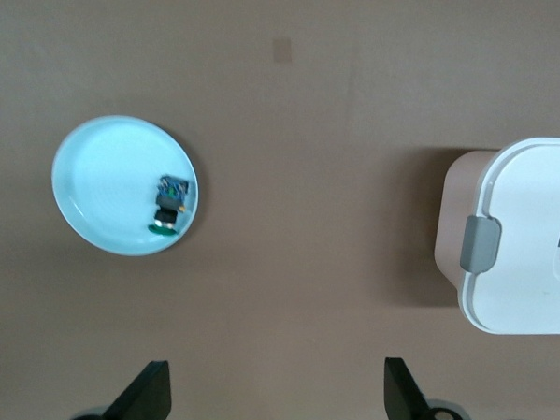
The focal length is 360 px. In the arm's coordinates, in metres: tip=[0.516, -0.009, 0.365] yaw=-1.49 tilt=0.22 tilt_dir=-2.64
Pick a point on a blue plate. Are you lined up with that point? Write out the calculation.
Blue plate: pixel (98, 179)
Going straight down, the gripper lands at: (270, 198)
Gap right in the image: about -0.233 m
Gap up in the image: about 0.035 m
Image right, in the arm's axes = (cos(yaw), sin(yaw)) = (cos(-1.49), sin(-1.49)) = (0.081, -0.997)
Image up, in the arm's axes = (-sin(yaw), cos(yaw)) = (0.997, 0.081)
Move = gap right * image right + gap up * image up = -0.233 * (0.081, -0.997) + 0.035 * (0.997, 0.081) = (0.016, 0.235) m
New position = tip + move = (0.516, -0.009) + (0.016, 0.235) = (0.532, 0.226) m
Length of the move = sqrt(0.016^2 + 0.235^2) = 0.236 m
Lined up (within 0.02 m)? 0.236 >= 0.02, so no
